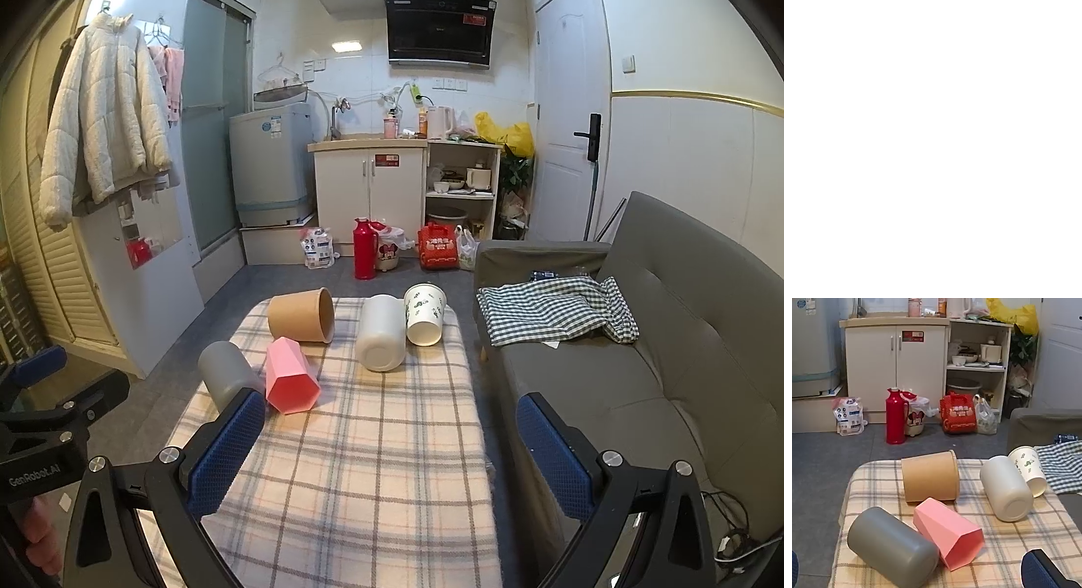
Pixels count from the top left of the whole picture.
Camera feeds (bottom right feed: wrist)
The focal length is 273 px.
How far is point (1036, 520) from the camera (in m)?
0.426
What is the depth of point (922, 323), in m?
1.648
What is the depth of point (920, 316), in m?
1.714
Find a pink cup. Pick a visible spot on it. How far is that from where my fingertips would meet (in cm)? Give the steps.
Where the fingertips would meet: pixel (907, 544), depth: about 13.1 cm
Pink cup: pixel (947, 533), depth: about 33.2 cm
Forward = object depth - fingertip depth = 33.2 - 13.1 = 20.1 cm
Right of the fingertips: about 4.9 cm
Down from the fingertips: about 4.0 cm
Straight-line distance = sqrt(forward^2 + right^2 + down^2) = sqrt(20.1^2 + 4.9^2 + 4.0^2) = 21.1 cm
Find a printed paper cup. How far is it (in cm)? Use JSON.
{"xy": [1028, 470], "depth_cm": 46.0}
